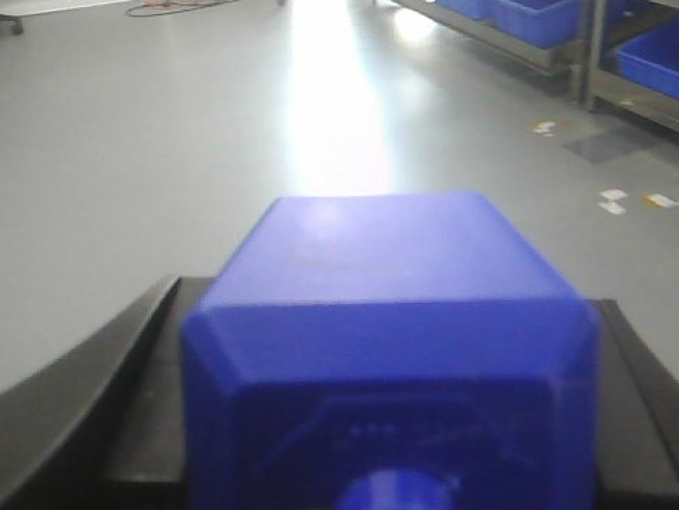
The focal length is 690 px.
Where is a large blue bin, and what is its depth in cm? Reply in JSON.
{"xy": [388, 359], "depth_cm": 7.0}
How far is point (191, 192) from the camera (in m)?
2.224
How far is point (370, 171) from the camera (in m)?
2.292
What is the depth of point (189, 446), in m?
0.076
